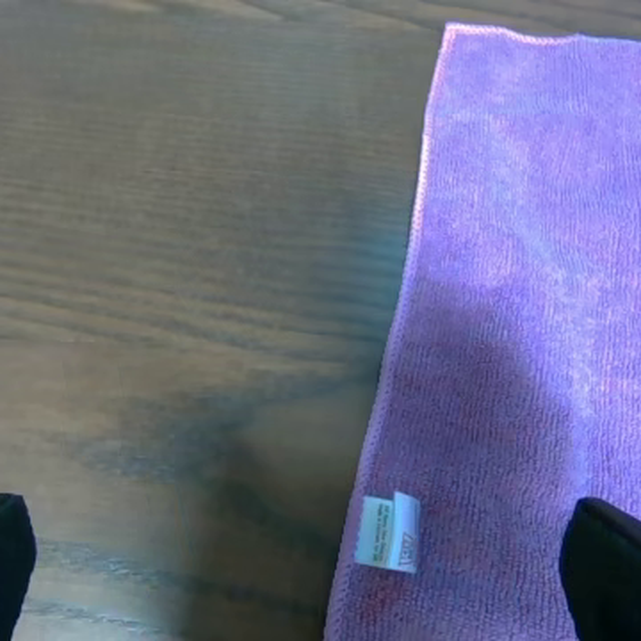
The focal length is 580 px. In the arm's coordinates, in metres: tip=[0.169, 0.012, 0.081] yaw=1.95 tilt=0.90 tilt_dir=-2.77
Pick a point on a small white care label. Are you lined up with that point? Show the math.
Small white care label: at (389, 522)
Where the gripper would land, going straight down: (283, 558)
Error right in the picture ≈ 0.034 m
Error up in the picture ≈ 0.011 m
Picture right, in the arm's axes = (cos(yaw), sin(yaw)) = (cos(1.95), sin(1.95)) = (-0.370, 0.929)
Picture up, in the arm's axes = (-sin(yaw), cos(yaw)) = (-0.929, -0.370)
Move = error right × picture right + error up × picture up = 0.034 × (-0.370, 0.929) + 0.011 × (-0.929, -0.370) = (-0.023, 0.028) m
New position = tip + move = (0.169, 0.012) + (-0.023, 0.028) = (0.146, 0.040) m
Length of the move = √((-0.023)² + 0.028²) = 0.036 m
Lined up (within 0.02 m)? 0.036 ≥ 0.02, so no
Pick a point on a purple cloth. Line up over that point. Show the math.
Purple cloth: at (622, 358)
Where the gripper would land, going straight down: (283, 558)
Error right in the picture ≈ 0.124 m
Error up in the picture ≈ 0.070 m
Picture right, in the arm's axes = (cos(yaw), sin(yaw)) = (cos(1.95), sin(1.95)) = (-0.370, 0.929)
Picture up, in the arm's axes = (-sin(yaw), cos(yaw)) = (-0.929, -0.370)
Move = error right × picture right + error up × picture up = 0.124 × (-0.370, 0.929) + 0.070 × (-0.929, -0.370) = (-0.111, 0.089) m
New position = tip + move = (0.169, 0.012) + (-0.111, 0.089) = (0.058, 0.101) m
Length of the move = √((-0.111)² + 0.089²) = 0.142 m
Lined up before the move (within 0.02 m)? 0.142 ≥ 0.02, so no
